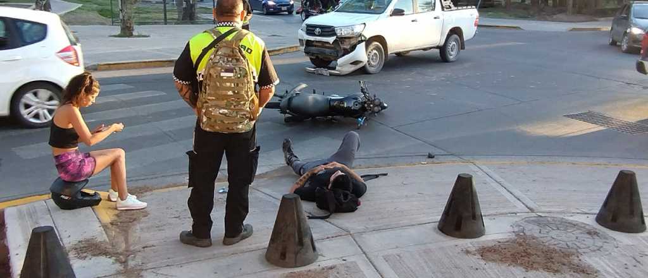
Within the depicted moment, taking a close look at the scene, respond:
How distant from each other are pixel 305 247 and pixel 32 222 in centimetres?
228

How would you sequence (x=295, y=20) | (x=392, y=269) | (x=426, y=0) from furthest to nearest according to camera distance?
(x=295, y=20) → (x=426, y=0) → (x=392, y=269)

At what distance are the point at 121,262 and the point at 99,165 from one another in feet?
4.14

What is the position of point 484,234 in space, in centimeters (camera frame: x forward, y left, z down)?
(471, -126, 75)

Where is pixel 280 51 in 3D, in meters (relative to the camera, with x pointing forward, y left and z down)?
(17.58, 1.29, -2.58)

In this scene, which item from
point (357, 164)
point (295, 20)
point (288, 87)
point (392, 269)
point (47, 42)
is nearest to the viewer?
point (392, 269)

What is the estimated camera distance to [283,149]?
7.00m

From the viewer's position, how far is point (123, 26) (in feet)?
63.8

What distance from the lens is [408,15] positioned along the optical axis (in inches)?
567

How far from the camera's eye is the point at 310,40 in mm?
13570

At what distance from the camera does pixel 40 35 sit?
8430 mm

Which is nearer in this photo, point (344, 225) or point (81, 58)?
point (344, 225)

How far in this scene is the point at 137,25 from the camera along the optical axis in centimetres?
2417

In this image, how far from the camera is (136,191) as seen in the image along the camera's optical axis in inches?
229

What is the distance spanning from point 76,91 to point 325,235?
2.31 m

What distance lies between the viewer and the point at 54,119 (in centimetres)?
486

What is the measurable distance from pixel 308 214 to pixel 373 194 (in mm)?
905

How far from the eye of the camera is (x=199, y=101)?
399cm

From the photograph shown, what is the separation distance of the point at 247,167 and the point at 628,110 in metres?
8.24

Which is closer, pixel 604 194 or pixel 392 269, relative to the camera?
pixel 392 269

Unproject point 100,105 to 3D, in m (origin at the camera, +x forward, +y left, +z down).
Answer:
(9.71, 3.62, -0.55)

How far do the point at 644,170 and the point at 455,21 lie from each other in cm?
944

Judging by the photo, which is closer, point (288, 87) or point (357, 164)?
point (357, 164)
